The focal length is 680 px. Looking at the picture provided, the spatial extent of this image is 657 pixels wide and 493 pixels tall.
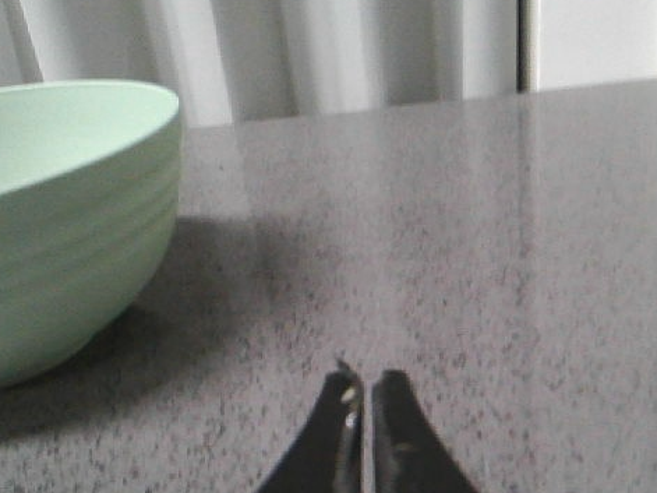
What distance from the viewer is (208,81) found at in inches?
25.31

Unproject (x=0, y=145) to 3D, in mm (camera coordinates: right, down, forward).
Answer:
(-175, -54, 377)

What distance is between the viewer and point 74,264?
243mm

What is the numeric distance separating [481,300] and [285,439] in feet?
0.370

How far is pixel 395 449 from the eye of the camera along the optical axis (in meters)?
0.088

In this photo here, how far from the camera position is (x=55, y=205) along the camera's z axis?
22.6 centimetres

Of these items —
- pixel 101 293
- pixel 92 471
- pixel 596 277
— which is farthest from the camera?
pixel 596 277

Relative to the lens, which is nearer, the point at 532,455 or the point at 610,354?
the point at 532,455

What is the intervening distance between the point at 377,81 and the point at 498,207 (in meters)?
0.278

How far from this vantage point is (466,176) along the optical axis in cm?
44.4

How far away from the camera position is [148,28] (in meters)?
0.646

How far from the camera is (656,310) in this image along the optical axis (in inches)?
10.92

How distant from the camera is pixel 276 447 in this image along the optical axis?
23.5 cm

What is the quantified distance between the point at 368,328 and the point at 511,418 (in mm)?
79

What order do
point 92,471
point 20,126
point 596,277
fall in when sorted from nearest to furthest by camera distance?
point 92,471
point 596,277
point 20,126

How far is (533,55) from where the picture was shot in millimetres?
601

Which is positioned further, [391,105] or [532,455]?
[391,105]

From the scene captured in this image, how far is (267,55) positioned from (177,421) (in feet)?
1.509

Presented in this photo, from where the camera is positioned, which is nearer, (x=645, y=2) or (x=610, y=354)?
(x=610, y=354)

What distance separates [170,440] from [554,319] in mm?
158

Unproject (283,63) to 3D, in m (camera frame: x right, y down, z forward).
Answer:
(-0.042, -0.175, 0.653)

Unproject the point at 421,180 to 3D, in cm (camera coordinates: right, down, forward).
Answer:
(6.2, -4.3, 44.6)
